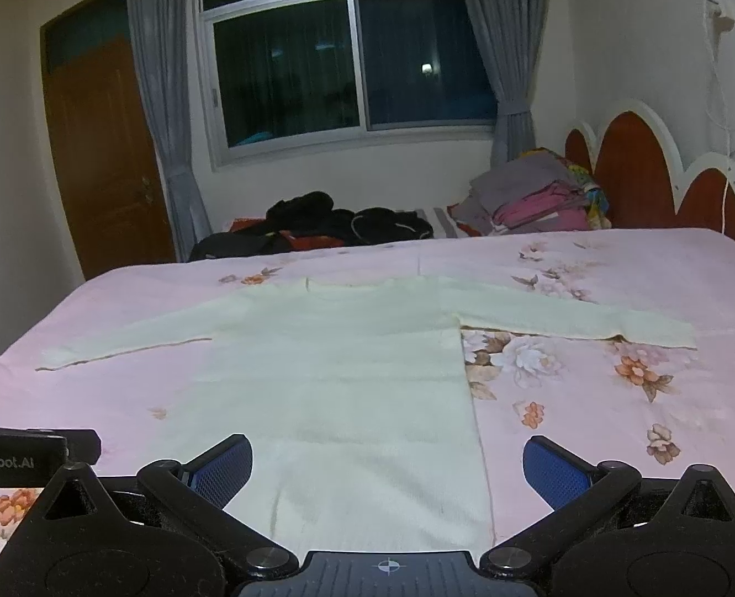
### Depth reading at the surface at 608,137?
(A) 7.42m
(B) 1.54m
(C) 3.38m
(D) 0.70m
(B) 1.54m

### Depth of the surface at 348,499 from the viewer?
(A) 1.04m
(B) 0.71m
(C) 0.48m
(D) 0.33m
(D) 0.33m

### Which has more distance from the camera: the surface at 214,250 or the surface at 173,191?
(A) the surface at 173,191
(B) the surface at 214,250
(A) the surface at 173,191

### Depth order question: does the surface at 635,456 come after the surface at 440,177 going away from the camera?
(A) Yes
(B) No
(B) No

### Checking: how far is the surface at 174,249 from my camera right now?
(A) 3.70m
(B) 5.93m
(C) 2.30m
(C) 2.30m

